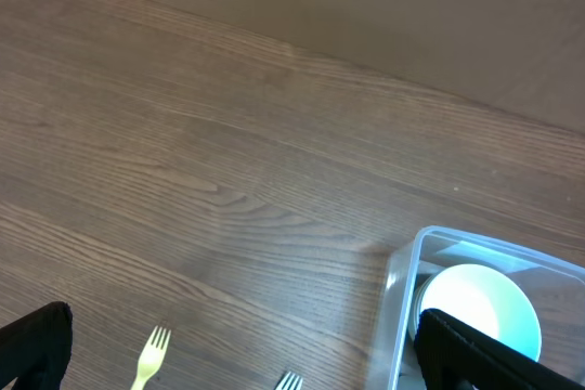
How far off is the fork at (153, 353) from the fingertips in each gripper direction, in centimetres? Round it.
11 cm left, then 26 cm down, then 21 cm forward
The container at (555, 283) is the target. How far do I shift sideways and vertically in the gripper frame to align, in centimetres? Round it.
32 cm right, then 17 cm down
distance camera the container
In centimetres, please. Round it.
Roughly 36 cm
